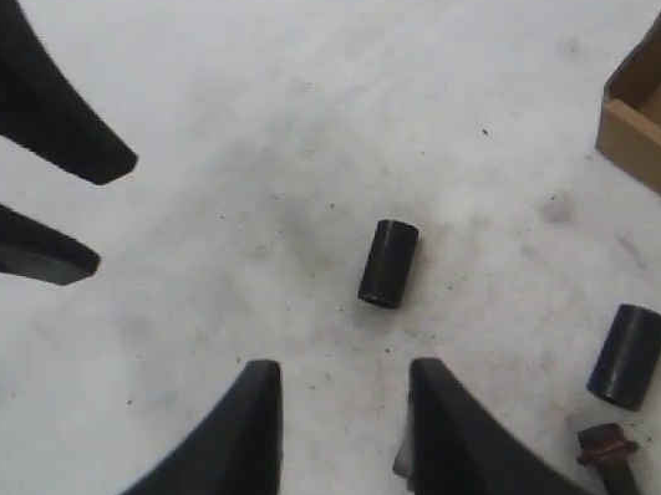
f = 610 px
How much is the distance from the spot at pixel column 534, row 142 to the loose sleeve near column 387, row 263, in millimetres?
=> 82 mm
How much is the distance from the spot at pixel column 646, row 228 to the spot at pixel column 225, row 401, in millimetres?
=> 194 mm
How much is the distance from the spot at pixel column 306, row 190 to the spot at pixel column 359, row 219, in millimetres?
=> 29 mm
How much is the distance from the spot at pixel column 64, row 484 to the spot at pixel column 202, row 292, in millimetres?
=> 97 mm
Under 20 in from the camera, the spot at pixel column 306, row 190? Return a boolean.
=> True
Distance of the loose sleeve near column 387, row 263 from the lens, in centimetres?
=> 23.9 cm
